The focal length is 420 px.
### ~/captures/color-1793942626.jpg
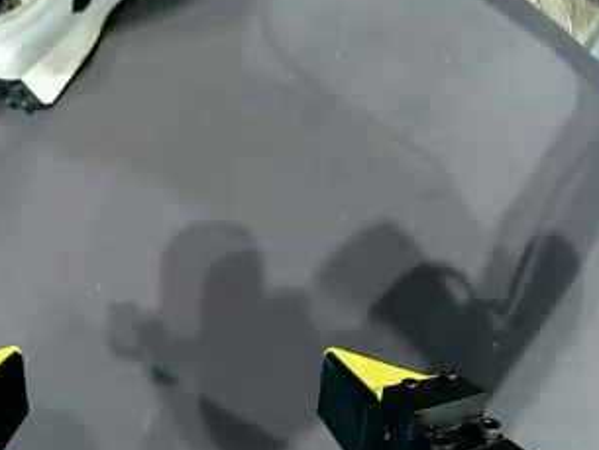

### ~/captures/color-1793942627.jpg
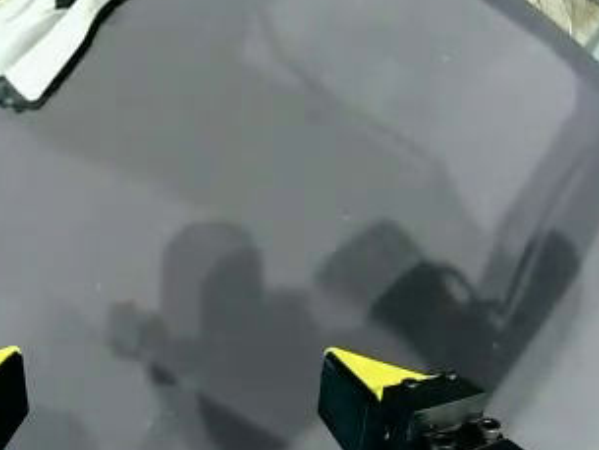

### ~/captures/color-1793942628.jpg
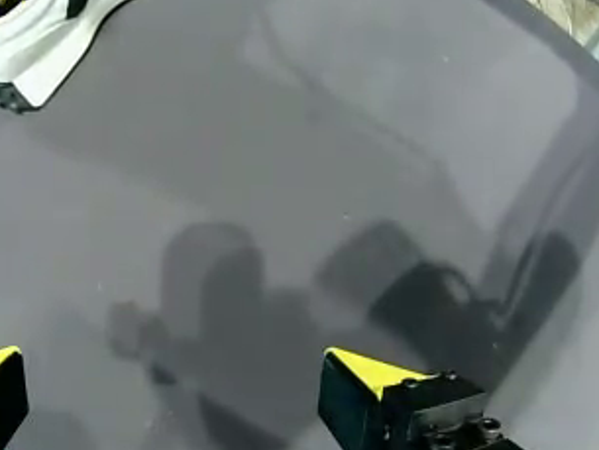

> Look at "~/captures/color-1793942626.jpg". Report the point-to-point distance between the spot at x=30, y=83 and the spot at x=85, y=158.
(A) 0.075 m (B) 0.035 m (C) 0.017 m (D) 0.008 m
A
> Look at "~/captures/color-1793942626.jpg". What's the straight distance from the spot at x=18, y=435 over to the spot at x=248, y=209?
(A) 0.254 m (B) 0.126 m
A
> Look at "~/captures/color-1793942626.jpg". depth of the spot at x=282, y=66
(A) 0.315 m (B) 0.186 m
A
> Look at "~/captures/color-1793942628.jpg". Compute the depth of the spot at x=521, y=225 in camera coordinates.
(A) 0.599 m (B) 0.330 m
B
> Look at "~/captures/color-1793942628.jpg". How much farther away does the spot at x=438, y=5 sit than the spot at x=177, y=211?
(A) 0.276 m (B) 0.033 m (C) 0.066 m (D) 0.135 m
C
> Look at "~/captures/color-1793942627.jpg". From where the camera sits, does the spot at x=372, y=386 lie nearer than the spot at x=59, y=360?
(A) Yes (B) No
A
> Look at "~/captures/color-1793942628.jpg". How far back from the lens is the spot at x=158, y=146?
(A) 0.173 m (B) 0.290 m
B
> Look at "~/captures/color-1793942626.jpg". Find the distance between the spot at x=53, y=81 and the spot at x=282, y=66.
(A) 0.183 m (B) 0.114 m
A
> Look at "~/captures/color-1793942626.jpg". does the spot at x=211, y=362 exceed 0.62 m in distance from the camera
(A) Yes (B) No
B
